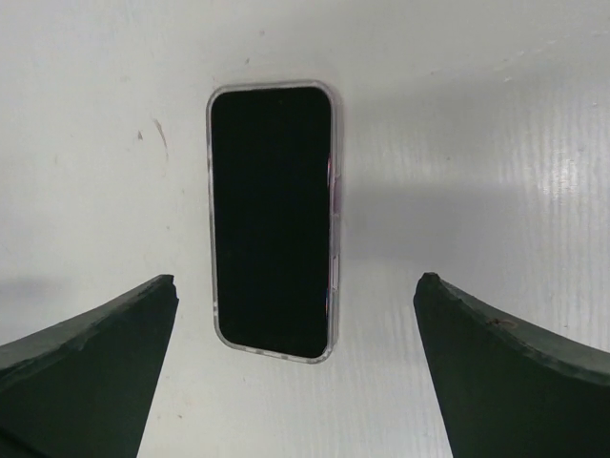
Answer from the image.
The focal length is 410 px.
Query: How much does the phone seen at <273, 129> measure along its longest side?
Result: 15.2 cm.
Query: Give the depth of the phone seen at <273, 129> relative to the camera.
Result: 22.1 cm.
